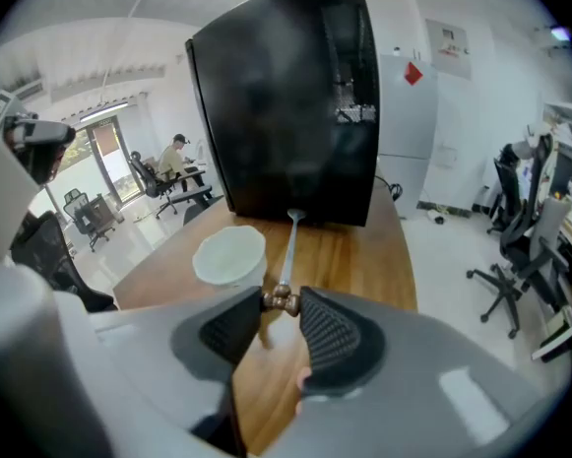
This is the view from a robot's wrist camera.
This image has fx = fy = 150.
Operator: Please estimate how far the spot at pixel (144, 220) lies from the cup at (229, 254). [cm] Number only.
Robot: 326.2
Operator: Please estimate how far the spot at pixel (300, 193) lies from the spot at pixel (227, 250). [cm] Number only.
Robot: 18.0
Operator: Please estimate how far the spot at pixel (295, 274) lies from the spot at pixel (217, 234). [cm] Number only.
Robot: 14.9
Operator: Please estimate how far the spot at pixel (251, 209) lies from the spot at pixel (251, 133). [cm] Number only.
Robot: 19.5
